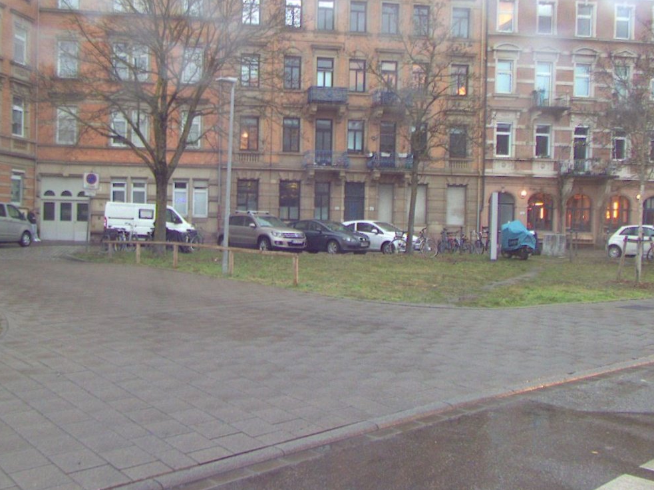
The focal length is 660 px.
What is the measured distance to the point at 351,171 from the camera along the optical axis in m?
39.5

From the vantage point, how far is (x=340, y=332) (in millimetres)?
8605

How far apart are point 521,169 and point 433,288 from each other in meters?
29.7

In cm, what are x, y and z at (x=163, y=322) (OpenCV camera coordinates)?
(-218, 100, 861)

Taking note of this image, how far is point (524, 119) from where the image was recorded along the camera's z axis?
4243 cm

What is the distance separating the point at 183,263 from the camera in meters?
17.9

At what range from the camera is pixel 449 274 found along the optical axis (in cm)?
1808

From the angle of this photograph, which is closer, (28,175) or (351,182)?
(28,175)

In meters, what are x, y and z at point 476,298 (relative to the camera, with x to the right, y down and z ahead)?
(2.69, 0.94, 12.81)

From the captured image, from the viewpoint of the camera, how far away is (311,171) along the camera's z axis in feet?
125

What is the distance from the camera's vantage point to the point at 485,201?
41851mm

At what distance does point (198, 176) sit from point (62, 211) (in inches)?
314

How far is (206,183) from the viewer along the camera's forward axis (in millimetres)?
37465

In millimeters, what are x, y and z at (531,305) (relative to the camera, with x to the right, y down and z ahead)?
(3527, 1013, 12355)

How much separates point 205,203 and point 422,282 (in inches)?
945

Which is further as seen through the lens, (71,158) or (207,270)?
(71,158)

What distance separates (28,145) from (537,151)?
3010cm

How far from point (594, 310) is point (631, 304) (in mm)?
1853

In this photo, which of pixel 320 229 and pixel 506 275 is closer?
pixel 506 275

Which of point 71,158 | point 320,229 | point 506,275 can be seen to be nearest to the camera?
point 506,275

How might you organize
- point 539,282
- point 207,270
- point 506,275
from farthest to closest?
point 506,275 > point 539,282 > point 207,270

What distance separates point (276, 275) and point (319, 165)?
22688 millimetres

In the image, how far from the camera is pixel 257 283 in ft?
44.9
